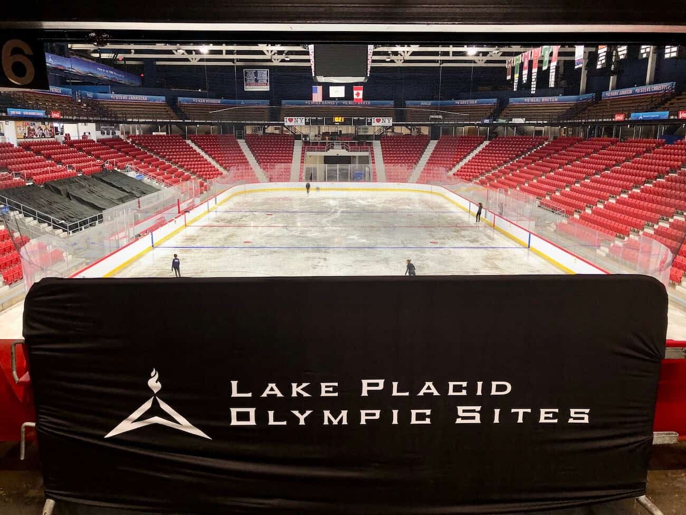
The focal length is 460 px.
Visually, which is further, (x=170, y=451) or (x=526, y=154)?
(x=526, y=154)

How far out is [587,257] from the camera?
923 centimetres

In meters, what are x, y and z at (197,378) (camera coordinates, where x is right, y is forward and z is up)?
(-0.75, 2.37, -0.62)

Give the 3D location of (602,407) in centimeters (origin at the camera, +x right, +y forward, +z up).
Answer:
(136, 242, -79)

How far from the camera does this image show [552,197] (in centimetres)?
1830

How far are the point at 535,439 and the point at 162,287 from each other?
6.85 ft

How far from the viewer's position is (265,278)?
7.51 ft

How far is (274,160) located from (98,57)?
12.2 m

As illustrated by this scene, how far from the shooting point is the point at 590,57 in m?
26.0

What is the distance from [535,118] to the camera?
1236 inches

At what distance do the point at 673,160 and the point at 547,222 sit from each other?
27.7 ft

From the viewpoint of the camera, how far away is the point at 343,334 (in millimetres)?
2330

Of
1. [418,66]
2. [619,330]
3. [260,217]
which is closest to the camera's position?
[619,330]

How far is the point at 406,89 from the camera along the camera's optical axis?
35.8 metres

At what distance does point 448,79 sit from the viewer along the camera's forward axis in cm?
3478

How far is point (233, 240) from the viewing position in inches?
545

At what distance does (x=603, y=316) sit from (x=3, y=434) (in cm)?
364

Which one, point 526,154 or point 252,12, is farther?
point 526,154

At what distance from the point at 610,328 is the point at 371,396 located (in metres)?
1.26

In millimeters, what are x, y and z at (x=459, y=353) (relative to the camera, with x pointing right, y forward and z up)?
(600, 2363, -493)

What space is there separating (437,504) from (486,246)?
11.5m

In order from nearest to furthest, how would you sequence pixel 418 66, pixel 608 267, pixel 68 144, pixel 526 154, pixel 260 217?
pixel 608 267 → pixel 260 217 → pixel 68 144 → pixel 526 154 → pixel 418 66

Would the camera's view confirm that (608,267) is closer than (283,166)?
Yes
